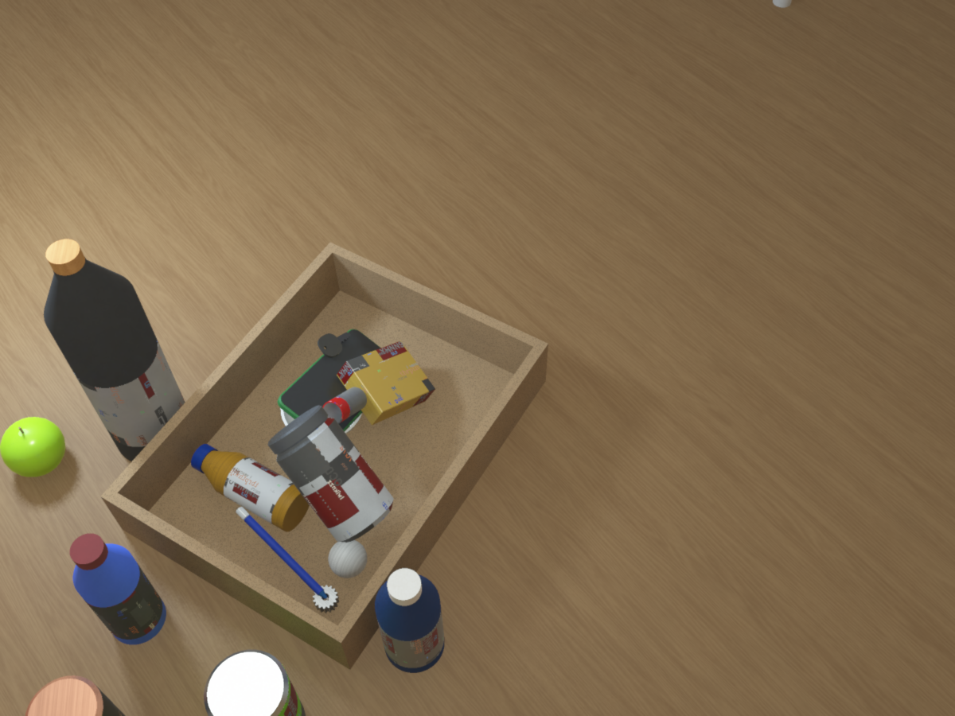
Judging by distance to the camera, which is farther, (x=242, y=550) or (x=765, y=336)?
(x=765, y=336)

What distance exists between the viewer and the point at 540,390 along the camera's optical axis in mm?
1216

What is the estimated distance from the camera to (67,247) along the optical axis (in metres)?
0.94

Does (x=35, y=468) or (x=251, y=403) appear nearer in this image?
(x=35, y=468)

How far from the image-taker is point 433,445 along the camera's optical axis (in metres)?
1.17

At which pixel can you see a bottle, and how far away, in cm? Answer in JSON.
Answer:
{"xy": [110, 348], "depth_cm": 99.3}

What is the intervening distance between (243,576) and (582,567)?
1.137ft

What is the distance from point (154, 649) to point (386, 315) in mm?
469

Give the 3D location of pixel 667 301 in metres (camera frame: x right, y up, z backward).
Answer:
(0.236, 0.070, -1.289)

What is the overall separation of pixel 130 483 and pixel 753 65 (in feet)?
3.50

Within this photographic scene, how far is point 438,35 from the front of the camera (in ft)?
5.24

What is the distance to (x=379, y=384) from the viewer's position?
3.762ft

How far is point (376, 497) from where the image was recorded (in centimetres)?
104.0

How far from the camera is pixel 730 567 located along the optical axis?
108.4 centimetres

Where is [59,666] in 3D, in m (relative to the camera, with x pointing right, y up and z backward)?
(-0.416, -0.307, -1.033)

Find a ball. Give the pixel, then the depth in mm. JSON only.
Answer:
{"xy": [348, 558], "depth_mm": 1051}

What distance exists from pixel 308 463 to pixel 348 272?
31.7 cm

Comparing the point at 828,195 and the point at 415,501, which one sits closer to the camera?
the point at 415,501

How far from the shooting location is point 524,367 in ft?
3.75
